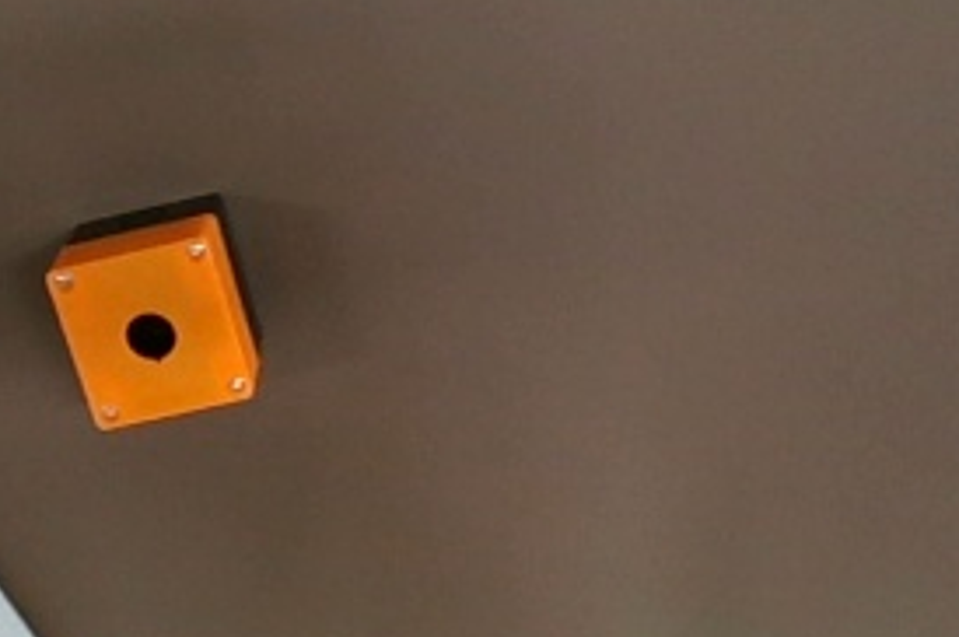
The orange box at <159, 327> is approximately 79 mm in width.
